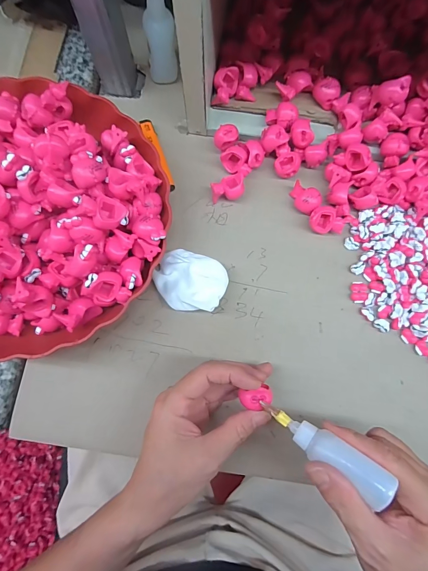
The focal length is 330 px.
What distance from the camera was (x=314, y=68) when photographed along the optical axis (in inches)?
12.90

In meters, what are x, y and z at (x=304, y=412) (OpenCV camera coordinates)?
(0.081, 0.114, 0.296)

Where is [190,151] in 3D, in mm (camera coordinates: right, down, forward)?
(-25, -143, 351)

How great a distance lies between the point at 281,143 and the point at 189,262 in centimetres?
15.0

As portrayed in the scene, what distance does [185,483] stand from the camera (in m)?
0.224

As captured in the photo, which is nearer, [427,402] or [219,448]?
[219,448]

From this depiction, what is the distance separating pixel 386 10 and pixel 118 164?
327 mm

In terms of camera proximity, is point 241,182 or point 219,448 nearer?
point 219,448

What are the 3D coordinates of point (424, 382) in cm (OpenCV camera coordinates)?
(19.3, 8.9, 30.1)

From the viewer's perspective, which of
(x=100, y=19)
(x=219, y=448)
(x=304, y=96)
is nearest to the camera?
(x=219, y=448)

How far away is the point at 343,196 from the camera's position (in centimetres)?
31.4

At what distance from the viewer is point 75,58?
1.201 feet

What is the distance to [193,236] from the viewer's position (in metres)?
0.328

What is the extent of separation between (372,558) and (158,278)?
24.8 cm

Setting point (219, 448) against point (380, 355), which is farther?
point (380, 355)

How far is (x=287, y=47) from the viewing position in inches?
13.37

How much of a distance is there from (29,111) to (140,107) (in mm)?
118

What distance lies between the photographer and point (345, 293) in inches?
12.49

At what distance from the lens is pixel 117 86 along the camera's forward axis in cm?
34.9

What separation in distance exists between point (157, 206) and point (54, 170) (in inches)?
3.40

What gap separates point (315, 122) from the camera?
0.340 metres

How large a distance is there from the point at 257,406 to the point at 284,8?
378mm

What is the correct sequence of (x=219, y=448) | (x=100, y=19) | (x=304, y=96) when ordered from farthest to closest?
(x=304, y=96), (x=100, y=19), (x=219, y=448)
